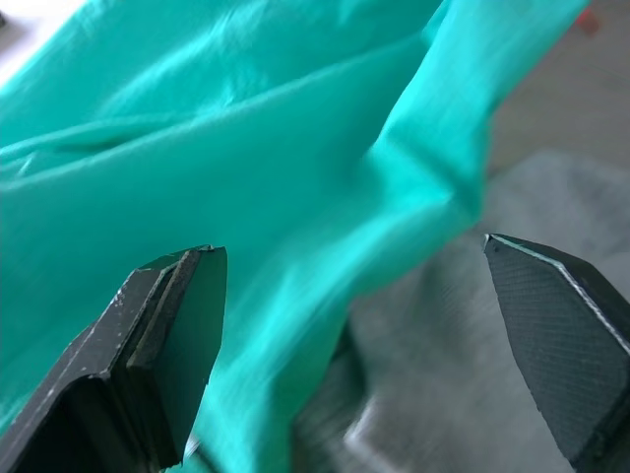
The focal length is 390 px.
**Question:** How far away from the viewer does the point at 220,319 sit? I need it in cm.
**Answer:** roughly 9.1 cm

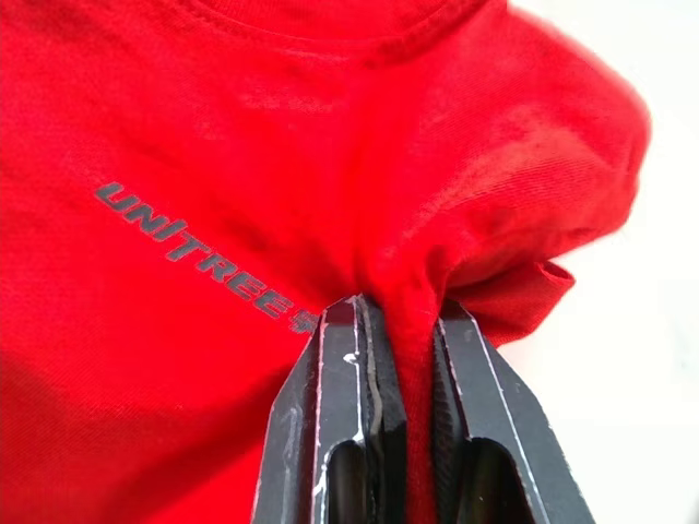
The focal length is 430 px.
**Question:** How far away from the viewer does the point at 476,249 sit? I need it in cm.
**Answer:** roughly 7.9 cm

